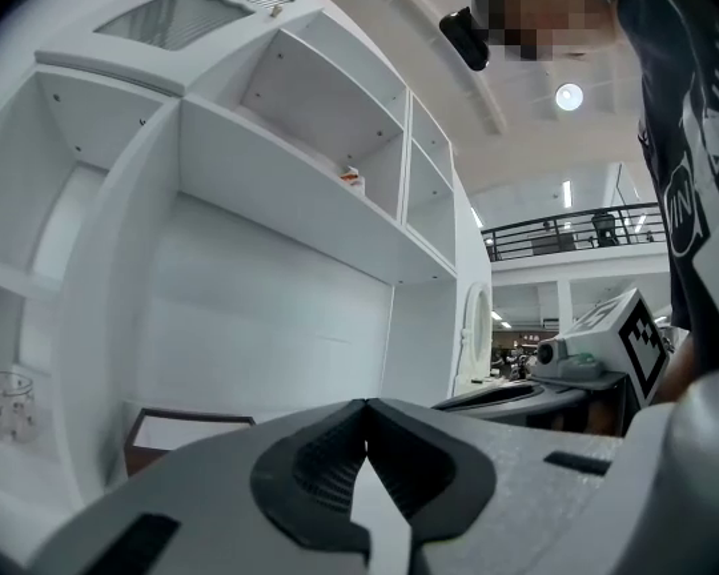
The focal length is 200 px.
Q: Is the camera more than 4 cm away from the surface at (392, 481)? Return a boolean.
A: true
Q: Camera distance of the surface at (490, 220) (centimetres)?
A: ~446.1 cm
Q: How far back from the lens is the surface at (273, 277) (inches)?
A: ~18.2 in
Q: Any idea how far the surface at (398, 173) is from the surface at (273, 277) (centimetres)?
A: ~37.9 cm
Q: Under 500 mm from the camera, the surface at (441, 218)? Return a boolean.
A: false
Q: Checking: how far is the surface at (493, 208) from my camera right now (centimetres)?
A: ~434.8 cm
